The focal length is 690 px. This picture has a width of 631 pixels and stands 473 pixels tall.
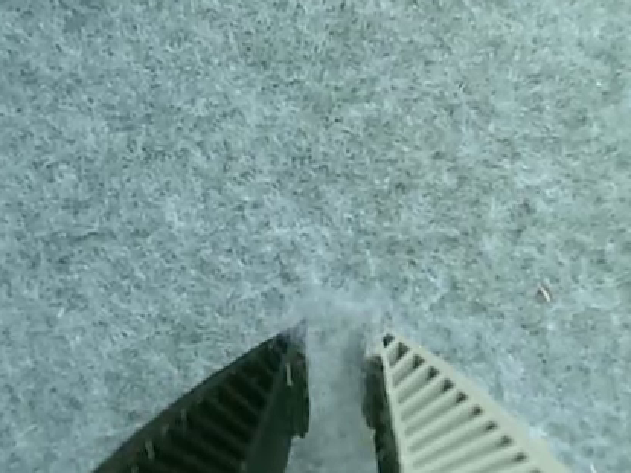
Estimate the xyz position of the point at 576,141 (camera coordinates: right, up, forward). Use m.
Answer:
(0.058, 0.021, 0.151)

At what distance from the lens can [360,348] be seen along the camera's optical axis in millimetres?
152

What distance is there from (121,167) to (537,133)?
94mm

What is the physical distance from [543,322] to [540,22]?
0.067m

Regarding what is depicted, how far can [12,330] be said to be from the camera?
0.161 meters

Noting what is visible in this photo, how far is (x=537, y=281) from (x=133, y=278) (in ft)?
0.297

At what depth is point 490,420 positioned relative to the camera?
0.335 feet

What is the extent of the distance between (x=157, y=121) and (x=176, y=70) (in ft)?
0.040

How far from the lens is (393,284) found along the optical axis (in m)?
0.152

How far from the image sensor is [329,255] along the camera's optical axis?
0.154 meters

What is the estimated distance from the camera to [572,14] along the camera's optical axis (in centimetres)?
15.3

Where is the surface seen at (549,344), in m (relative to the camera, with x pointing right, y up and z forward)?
(0.051, -0.023, 0.148)

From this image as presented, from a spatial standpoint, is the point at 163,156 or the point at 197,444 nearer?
the point at 197,444

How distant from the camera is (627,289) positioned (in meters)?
0.148

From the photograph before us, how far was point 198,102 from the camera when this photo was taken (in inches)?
6.25

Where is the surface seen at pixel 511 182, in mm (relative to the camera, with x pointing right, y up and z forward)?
(43, 12, 151)

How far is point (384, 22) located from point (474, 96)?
0.026 metres

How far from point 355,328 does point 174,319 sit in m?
0.041

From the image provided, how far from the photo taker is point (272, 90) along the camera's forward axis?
0.157 metres

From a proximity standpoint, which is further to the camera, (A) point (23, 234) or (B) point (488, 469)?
(A) point (23, 234)

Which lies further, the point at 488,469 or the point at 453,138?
the point at 453,138
